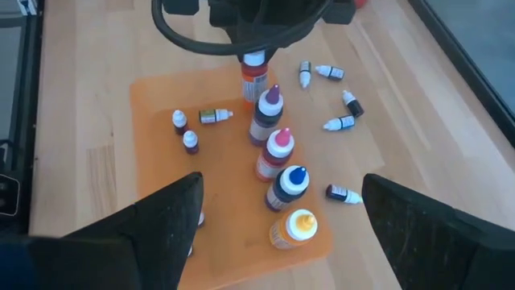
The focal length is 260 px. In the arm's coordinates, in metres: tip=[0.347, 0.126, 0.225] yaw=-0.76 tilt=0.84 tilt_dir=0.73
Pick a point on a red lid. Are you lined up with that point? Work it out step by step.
Red lid: at (283, 136)
Spot straight below the gripper: (248, 248)
Error right in the image ~ 0.027 m
Error up in the image ~ 0.098 m
Image right, in the arm's axes = (cos(yaw), sin(yaw)) = (cos(-0.76), sin(-0.76)) = (0.725, -0.689)
Image up, in the arm's axes = (-sin(yaw), cos(yaw)) = (0.689, 0.725)
Move = error right * image right + error up * image up = 0.027 * (0.725, -0.689) + 0.098 * (0.689, 0.725) = (0.087, 0.052) m
Goal = tip + move = (0.347, 0.126) + (0.087, 0.052) = (0.434, 0.178) m
Distance to move = sqrt(0.087**2 + 0.052**2) = 0.101 m
Lined up (within 0.02 m)? 0.101 >= 0.02, so no
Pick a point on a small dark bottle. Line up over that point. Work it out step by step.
Small dark bottle: at (190, 139)
Spot straight below the gripper: (248, 248)
Error right in the image ~ -0.078 m
Error up in the image ~ 0.122 m
Image right, in the arm's axes = (cos(yaw), sin(yaw)) = (cos(-0.76), sin(-0.76)) = (0.725, -0.689)
Image up, in the arm's axes = (-sin(yaw), cos(yaw)) = (0.689, 0.725)
Move = error right * image right + error up * image up = -0.078 * (0.725, -0.689) + 0.122 * (0.689, 0.725) = (0.028, 0.142) m
Goal = tip + move = (0.347, 0.126) + (0.028, 0.142) = (0.375, 0.268) m
Distance to move = sqrt(0.028**2 + 0.142**2) = 0.145 m
Lined up before moving (within 0.02 m)? 0.145 >= 0.02, so no
